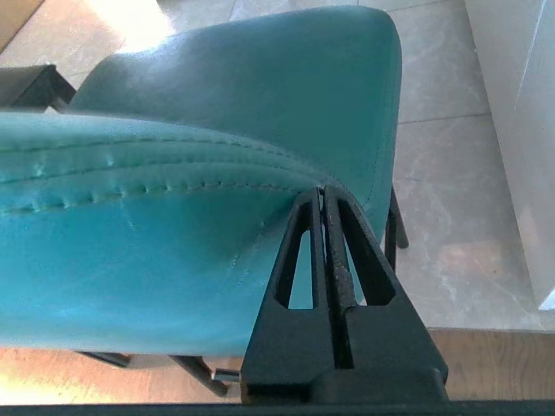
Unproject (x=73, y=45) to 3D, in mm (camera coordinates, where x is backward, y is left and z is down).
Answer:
(-2207, 1198, -955)

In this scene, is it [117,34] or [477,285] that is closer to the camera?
[477,285]

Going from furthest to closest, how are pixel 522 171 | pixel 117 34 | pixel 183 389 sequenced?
1. pixel 117 34
2. pixel 183 389
3. pixel 522 171

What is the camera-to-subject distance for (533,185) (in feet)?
1.999

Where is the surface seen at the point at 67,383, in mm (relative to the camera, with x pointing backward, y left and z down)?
(-957, 537, 449)

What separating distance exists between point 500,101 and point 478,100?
0.252 m

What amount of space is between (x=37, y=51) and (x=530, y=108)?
2709 millimetres

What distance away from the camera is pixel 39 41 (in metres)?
2.415

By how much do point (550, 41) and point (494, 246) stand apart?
1.467ft

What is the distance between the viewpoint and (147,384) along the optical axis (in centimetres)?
88.8

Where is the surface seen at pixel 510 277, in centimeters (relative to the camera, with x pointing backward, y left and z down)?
(-75.6, -49.1, 14.6)

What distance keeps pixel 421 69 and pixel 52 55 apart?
2.112 meters

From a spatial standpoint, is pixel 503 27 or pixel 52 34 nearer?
pixel 503 27

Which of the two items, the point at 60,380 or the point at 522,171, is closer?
the point at 522,171

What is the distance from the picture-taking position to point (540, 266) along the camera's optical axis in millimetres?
597

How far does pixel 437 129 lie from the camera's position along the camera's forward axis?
1.027 metres

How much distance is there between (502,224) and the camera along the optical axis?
2.696ft

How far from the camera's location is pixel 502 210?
838 mm

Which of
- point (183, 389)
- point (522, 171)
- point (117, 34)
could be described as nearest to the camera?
point (522, 171)

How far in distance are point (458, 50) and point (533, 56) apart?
2.210ft

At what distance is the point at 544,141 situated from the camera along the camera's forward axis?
55.0 centimetres

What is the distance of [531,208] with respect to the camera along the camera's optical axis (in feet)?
2.035

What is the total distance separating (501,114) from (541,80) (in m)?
0.263
